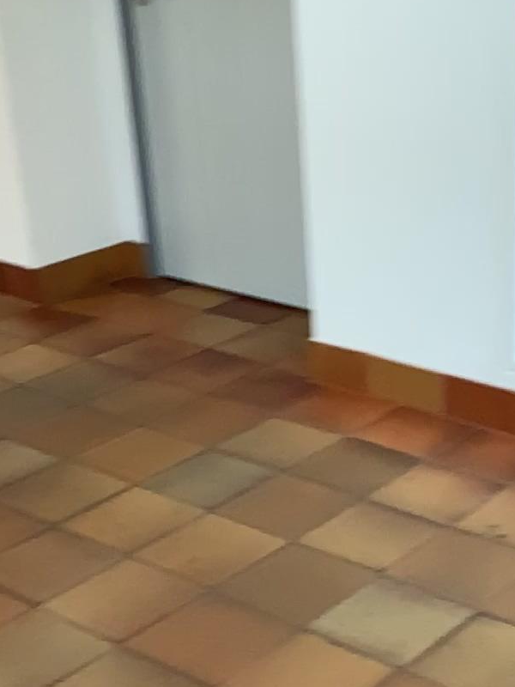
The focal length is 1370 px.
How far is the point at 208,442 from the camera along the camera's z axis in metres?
3.51

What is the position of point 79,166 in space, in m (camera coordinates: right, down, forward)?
(-0.59, -0.59, 4.66)

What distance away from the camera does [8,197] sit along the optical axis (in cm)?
456

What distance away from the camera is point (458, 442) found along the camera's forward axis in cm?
339

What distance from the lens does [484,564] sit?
2853mm

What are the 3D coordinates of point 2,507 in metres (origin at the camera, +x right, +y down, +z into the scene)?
(-0.60, 0.38, 3.24)

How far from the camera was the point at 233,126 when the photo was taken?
167 inches

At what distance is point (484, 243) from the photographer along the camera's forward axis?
11.1 ft

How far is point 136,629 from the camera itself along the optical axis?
2.71m

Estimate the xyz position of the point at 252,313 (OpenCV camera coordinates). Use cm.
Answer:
(-1, -9, 436)

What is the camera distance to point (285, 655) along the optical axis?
8.47 feet

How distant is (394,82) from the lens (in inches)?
129
